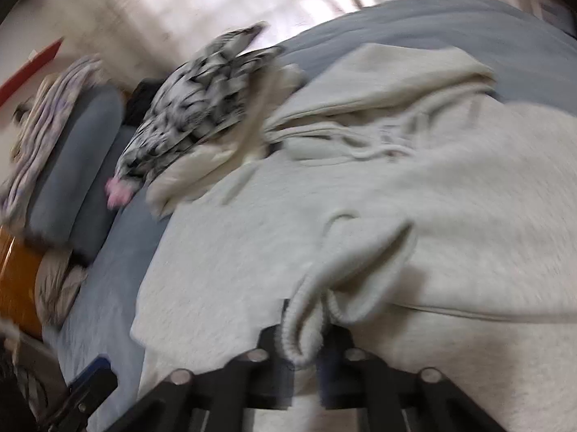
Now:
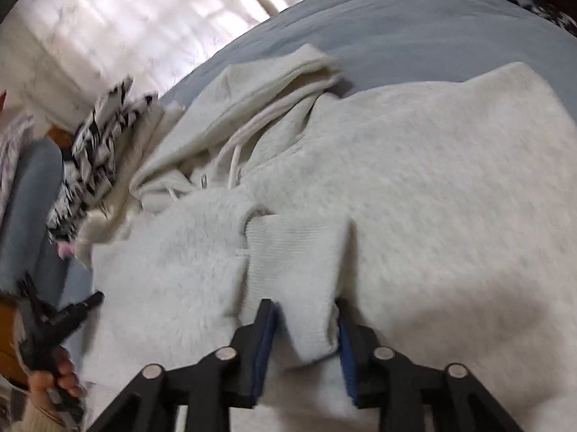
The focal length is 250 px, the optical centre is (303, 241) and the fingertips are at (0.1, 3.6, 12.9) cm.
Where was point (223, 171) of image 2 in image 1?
[409, 131]
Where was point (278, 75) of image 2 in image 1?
[450, 68]
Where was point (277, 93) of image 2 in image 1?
[453, 81]
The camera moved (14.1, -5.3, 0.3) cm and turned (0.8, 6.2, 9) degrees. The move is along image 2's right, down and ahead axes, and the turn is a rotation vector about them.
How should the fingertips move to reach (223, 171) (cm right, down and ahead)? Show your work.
Match in image 1: (409, 131)
Lens distortion: too large to triangulate
Depth by eye: about 22.6 cm
Right of the camera: about -7.7 cm
Down from the camera: about -6.8 cm
From the fingertips = (right, down, depth) - fingertips = (-7.7, -6.8, 22.6) - (0.1, 3.6, 12.9) = (-7.8, -10.4, 9.7) cm
Would the fingertips close on that exact spot? no
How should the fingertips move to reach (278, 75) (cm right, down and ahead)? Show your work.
Match in image 1: (450, 68)
Lens distortion: too large to triangulate
Depth by eye: about 21.0 cm
Right of the camera: about -2.5 cm
Down from the camera: about -16.7 cm
From the fingertips = (right, down, depth) - fingertips = (-2.5, -16.7, 21.0) - (0.1, 3.6, 12.9) = (-2.6, -20.3, 8.1) cm
Would the fingertips close on that exact spot? no
